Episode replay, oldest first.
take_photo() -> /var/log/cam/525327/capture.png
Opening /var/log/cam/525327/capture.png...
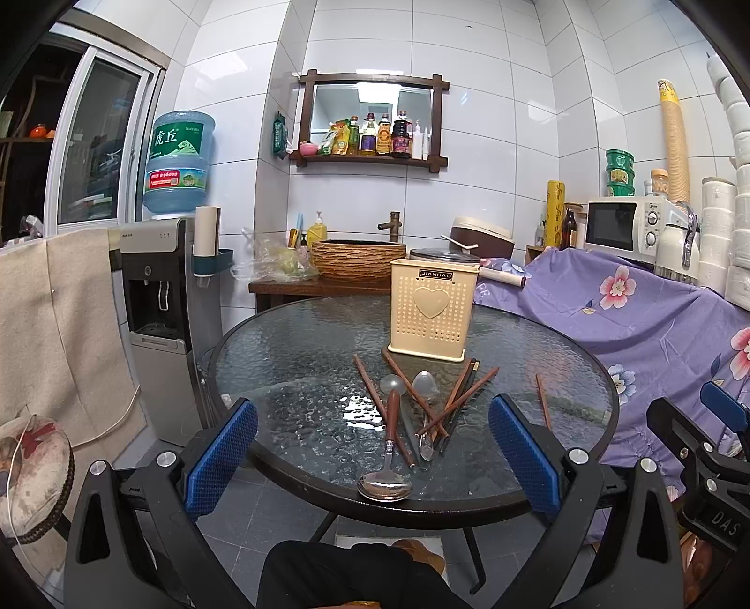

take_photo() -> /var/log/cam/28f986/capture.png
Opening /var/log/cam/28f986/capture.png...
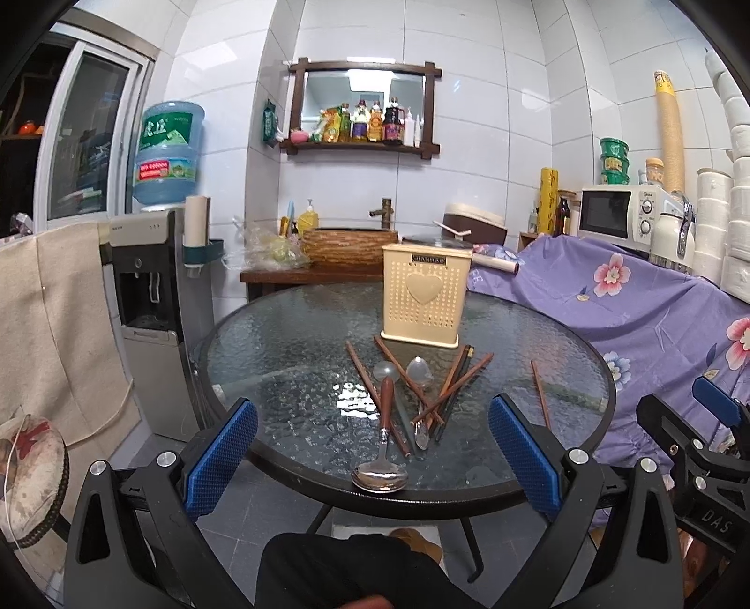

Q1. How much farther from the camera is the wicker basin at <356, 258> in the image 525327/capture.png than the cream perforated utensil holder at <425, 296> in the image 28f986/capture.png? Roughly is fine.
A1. 0.55 m

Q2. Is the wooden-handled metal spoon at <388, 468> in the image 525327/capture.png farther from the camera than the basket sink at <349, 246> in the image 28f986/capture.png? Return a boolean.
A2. false

